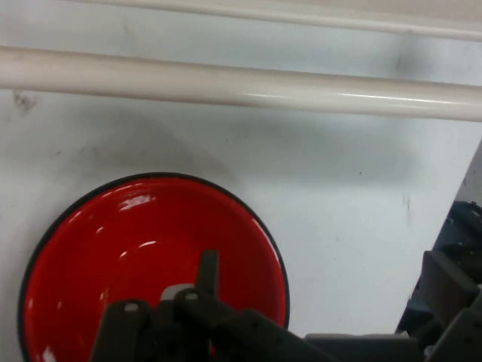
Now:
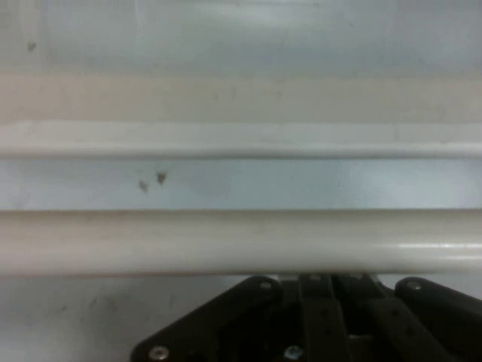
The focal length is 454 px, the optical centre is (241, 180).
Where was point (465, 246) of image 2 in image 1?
[339, 93]
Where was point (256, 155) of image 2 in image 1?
[212, 10]
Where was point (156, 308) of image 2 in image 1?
[130, 157]
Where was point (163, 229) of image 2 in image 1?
[149, 67]
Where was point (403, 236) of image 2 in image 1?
[301, 83]
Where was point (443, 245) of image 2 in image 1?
[325, 91]
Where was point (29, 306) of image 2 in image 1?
[31, 150]
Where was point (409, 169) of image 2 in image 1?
[325, 69]
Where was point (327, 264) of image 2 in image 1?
[253, 97]
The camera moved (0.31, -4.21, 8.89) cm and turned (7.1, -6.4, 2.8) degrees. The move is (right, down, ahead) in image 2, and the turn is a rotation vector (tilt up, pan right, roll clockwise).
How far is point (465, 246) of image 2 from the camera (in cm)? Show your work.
Same point in image 1: (339, 93)
Lens distortion: small
Without the rotation = (339, 93) rotated by (-7.1, 6.4, -2.8) degrees = (388, 143)
Parallax in y = 143 - 246 = -103 px
Pixels from centre = 143 - 180 = -37 px
Depth = (focal length * move down - pixels from centre * move ahead) / parallax = (454 * (-4.21) - (-37) * 8.89) / (-103) = (-1911.34 - (-328.93)) / (-103) = -1582.41 / (-103) = 15.4 cm
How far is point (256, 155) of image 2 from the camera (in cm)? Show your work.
Same point in image 1: (212, 10)
Lens distortion: small
Without the rotation = (212, 10) rotated by (-7.1, 6.4, -2.8) degrees = (256, 72)
Parallax in y = 72 - 155 = -83 px
Pixels from centre = 72 - 180 = -108 px
Depth = (focal length * move down - pixels from centre * move ahead) / parallax = (454 * (-4.21) - (-108) * 8.89) / (-83) = (-1911.34 - (-960.12)) / (-83) = -951.22 / (-83) = 11.5 cm
